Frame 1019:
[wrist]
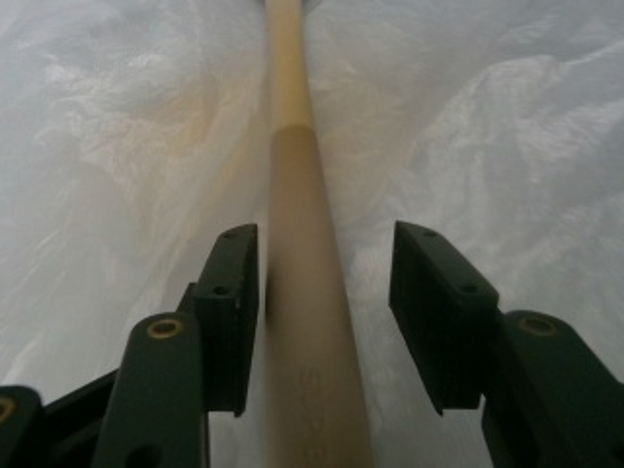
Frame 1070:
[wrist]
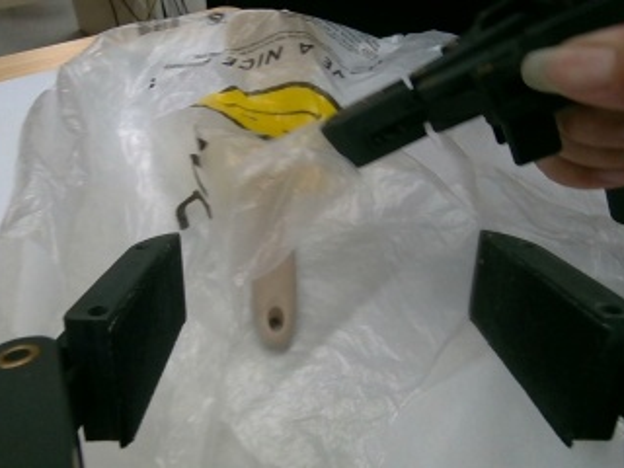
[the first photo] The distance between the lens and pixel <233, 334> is 2.8 inches.
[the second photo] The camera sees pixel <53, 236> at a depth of 8.9 inches.
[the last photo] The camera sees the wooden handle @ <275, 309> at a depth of 8.0 inches.
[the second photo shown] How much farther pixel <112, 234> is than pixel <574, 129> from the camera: 2.5 inches.
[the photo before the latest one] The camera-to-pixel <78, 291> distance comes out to 4.7 inches.
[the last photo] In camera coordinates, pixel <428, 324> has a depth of 8.7 inches.
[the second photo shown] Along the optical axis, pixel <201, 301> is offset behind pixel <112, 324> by 5.6 inches.
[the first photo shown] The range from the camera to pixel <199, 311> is 2.8 inches.
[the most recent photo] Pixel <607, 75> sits 5.3 inches from the camera.
